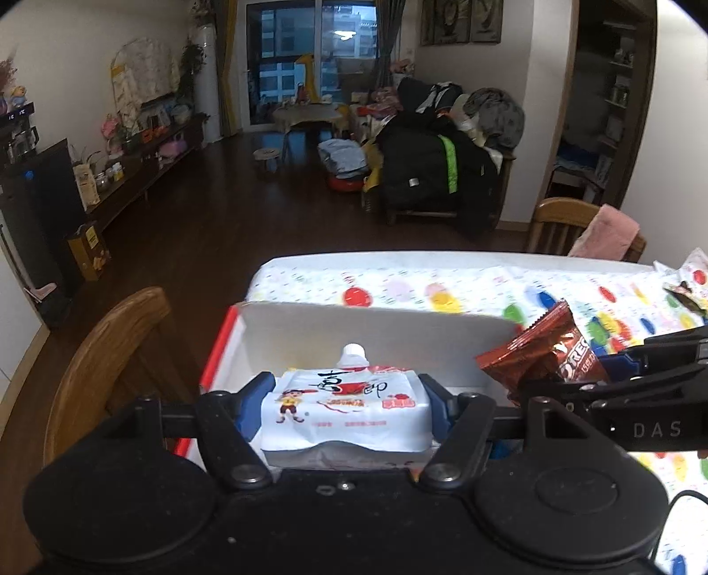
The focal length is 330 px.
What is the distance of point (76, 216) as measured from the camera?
1.46m

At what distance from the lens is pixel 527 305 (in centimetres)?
46.1

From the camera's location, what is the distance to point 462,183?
5.778ft

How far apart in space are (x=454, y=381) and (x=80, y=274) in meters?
2.16

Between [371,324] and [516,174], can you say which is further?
[516,174]

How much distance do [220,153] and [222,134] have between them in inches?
30.84

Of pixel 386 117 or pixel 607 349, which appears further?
pixel 386 117

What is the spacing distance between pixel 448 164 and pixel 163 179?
108.63 inches

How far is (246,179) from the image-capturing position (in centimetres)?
270.4

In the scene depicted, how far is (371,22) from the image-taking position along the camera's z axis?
10.620 ft

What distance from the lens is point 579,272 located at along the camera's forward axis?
0.54 meters

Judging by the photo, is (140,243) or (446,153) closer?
(446,153)

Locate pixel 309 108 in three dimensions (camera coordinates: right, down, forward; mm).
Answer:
(-424, -2176, 3246)

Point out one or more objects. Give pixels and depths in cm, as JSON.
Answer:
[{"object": "red-and-white cardboard box", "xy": [376, 327], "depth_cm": 30.3}, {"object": "Oreo packet", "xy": [544, 354], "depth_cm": 15.0}, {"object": "pink cloth", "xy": [589, 230], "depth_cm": 80.0}, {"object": "white spouted drink pouch", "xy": [345, 409], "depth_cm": 12.1}]

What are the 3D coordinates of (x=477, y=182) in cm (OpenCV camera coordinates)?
(74.9, -68.7, 172.2)

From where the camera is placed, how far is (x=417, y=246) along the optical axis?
6.130 ft

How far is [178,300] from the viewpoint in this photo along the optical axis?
1507mm

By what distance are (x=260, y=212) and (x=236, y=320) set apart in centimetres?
207.7
